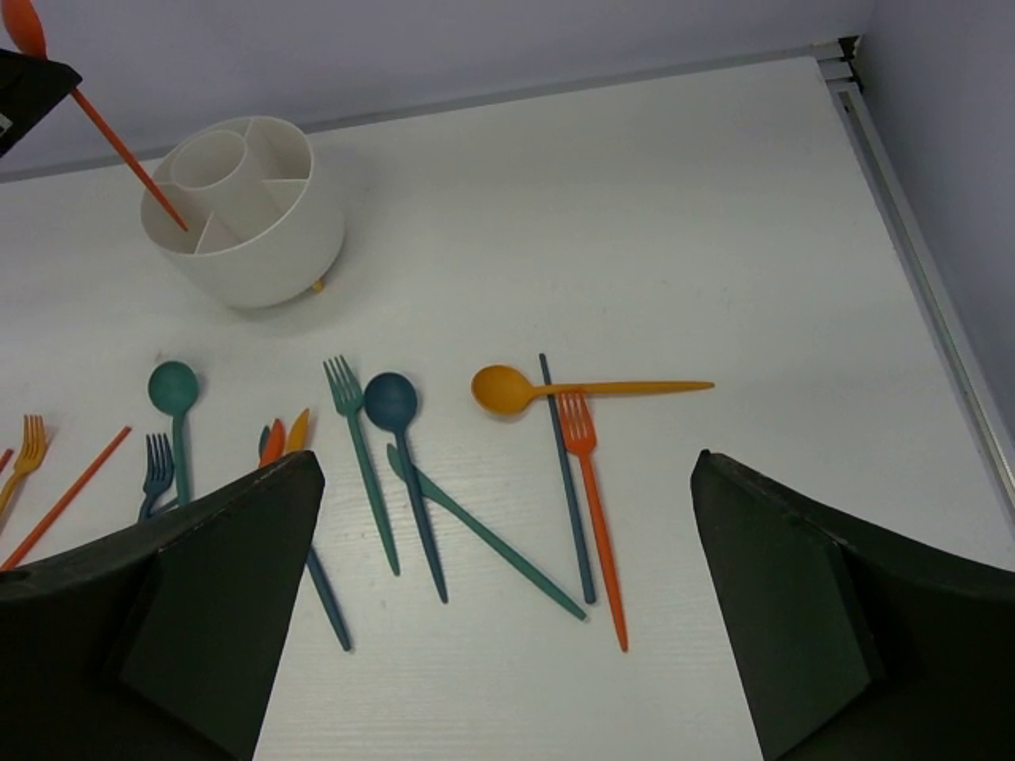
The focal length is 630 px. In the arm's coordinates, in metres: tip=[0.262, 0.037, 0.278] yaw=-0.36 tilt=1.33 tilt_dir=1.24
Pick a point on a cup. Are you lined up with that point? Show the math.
Cup: at (270, 262)
Where the gripper would land if it went straight down: (573, 609)
Gap right in the image: about -0.218 m
Gap up in the image: about 0.250 m
Image right, in the arm's axes = (cos(yaw), sin(yaw)) = (cos(-0.36), sin(-0.36)) = (0.936, -0.352)
Image up, in the arm's axes = (-sin(yaw), cos(yaw)) = (0.352, 0.936)
Move = gap right * image right + gap up * image up = -0.218 * (0.936, -0.352) + 0.250 * (0.352, 0.936) = (-0.116, 0.311) m
Goal = tip + move = (0.262, 0.037) + (-0.116, 0.311) = (0.146, 0.348) m
Distance to move = sqrt((-0.116)^2 + 0.311^2) = 0.332 m
Lined up (within 0.02 m)? 0.332 >= 0.02, so no
